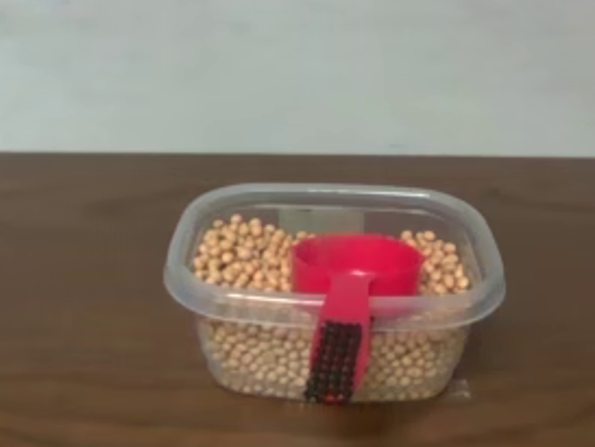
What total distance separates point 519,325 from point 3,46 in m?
0.452

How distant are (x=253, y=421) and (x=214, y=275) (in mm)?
73

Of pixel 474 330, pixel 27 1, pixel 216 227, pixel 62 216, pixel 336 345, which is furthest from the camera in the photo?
pixel 27 1

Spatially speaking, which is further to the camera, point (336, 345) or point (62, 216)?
point (62, 216)

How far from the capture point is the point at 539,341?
398 mm

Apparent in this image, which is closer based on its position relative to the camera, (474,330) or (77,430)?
(77,430)

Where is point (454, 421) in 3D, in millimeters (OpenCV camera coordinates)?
(76, 96, 341)

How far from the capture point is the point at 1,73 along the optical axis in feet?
1.924

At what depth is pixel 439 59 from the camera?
23.01 inches

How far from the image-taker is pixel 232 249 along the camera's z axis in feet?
1.207

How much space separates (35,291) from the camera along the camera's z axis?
43.3 centimetres

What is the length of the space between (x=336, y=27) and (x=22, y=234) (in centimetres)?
28.8

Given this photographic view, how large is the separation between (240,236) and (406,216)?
92 mm

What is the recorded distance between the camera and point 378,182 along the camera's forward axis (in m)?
0.577

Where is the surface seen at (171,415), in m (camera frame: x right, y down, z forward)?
(-0.062, 0.094, 0.341)

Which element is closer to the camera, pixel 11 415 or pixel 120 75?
pixel 11 415

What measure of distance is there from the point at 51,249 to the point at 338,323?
27.6 centimetres

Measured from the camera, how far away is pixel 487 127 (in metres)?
0.613

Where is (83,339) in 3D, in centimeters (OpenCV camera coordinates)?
(-12.0, 6.5, 39.2)

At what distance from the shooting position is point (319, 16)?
1.861ft

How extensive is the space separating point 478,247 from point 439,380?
0.068m

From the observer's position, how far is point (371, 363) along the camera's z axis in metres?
0.329

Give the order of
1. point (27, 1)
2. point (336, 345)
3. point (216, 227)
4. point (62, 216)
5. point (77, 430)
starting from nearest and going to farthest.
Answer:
point (336, 345) → point (77, 430) → point (216, 227) → point (62, 216) → point (27, 1)
